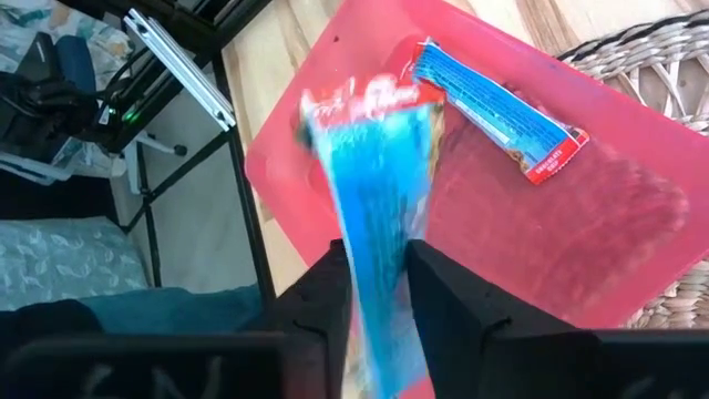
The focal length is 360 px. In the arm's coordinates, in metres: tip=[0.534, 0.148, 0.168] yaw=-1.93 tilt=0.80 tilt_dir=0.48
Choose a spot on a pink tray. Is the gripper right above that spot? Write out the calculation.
Pink tray: at (620, 211)
Going straight down, the gripper lands at: (386, 258)
Gap right in the image ≈ 0.056 m
Gap up in the image ≈ 0.024 m
Image right, in the arm's axes = (cos(yaw), sin(yaw)) = (cos(-1.93), sin(-1.93)) = (-0.352, -0.936)
Image up, in the arm's axes = (-sin(yaw), cos(yaw)) = (0.936, -0.352)
Move = gap right × image right + gap up × image up = 0.056 × (-0.352, -0.936) + 0.024 × (0.936, -0.352) = (0.003, -0.061) m
Target = tip + move = (0.534, 0.148) + (0.003, -0.061) = (0.537, 0.087) m
Distance to move = √(0.003² + (-0.061)²) = 0.061 m
Lined up (within 0.02 m)? 0.061 ≥ 0.02, so no
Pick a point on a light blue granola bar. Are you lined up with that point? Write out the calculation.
Light blue granola bar: at (377, 166)
Going straight down, the gripper lands at: (386, 258)
Gap right in the image ≈ 0.011 m (as if seen from straight overhead; perspective puts the point's pixel left of the landing spot)
Gap up in the image ≈ 0.022 m
Image right, in the arm's axes = (cos(yaw), sin(yaw)) = (cos(-1.93), sin(-1.93)) = (-0.352, -0.936)
Image up, in the arm's axes = (-sin(yaw), cos(yaw)) = (0.936, -0.352)
Move = gap right × image right + gap up × image up = 0.011 × (-0.352, -0.936) + 0.022 × (0.936, -0.352) = (0.017, -0.018) m
Target = tip + move = (0.534, 0.148) + (0.017, -0.018) = (0.551, 0.130) m
Distance to move = √(0.017² + (-0.018)²) = 0.025 m
Lined up (within 0.02 m)? 0.025 ≥ 0.02, so no
